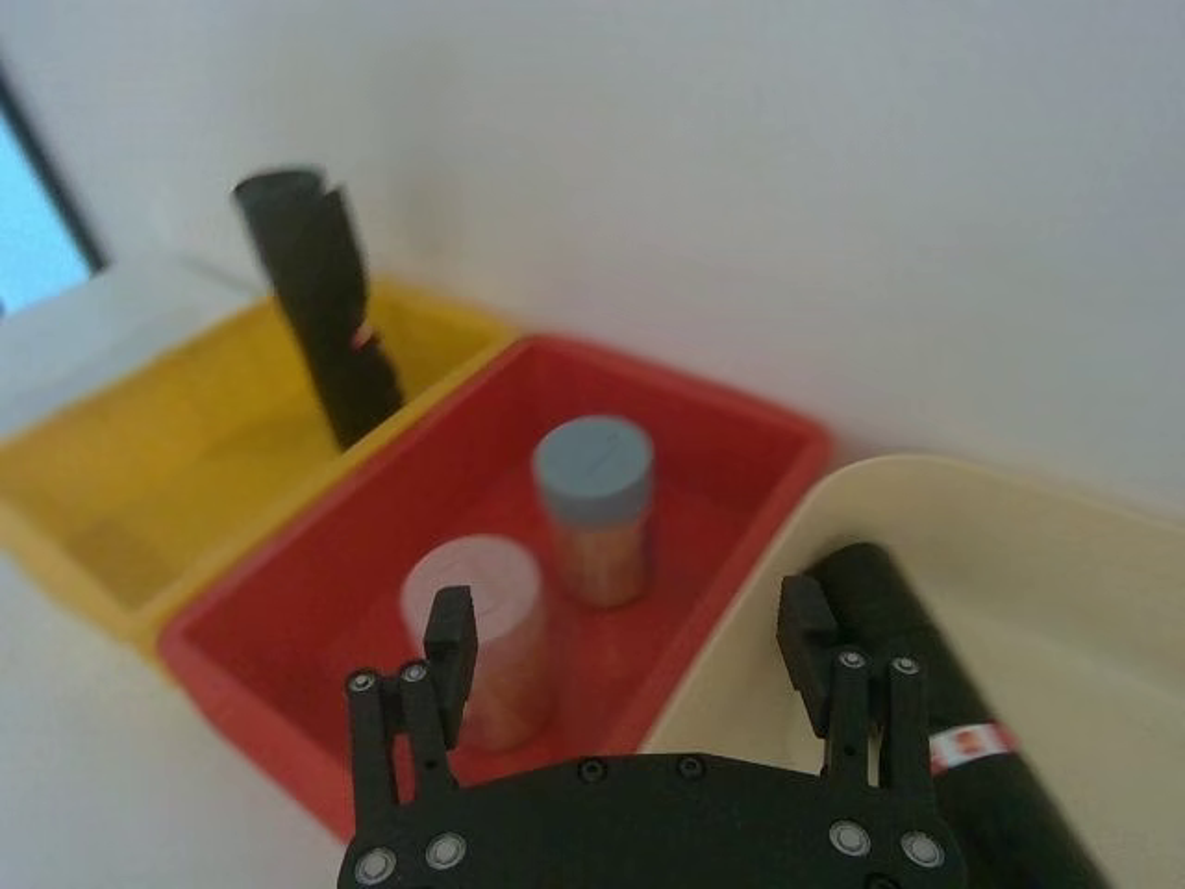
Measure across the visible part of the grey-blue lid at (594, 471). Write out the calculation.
Real size ≈ 5.2 cm
Edge pixels: (534, 471), (650, 471)
Size in pixels = 650 - 534 = 116 px
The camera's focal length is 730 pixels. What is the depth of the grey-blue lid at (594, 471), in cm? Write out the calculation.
Distance = focal length × real size / size in pixels = 730 × 5.2 / 116 = 32.7 cm
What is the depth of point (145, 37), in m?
0.459
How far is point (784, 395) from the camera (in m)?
0.360
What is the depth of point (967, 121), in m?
0.246
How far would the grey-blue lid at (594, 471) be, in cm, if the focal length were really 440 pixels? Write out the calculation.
Distance = focal length × real size / size in pixels = 440 × 5.2 / 116 = 19.7 cm
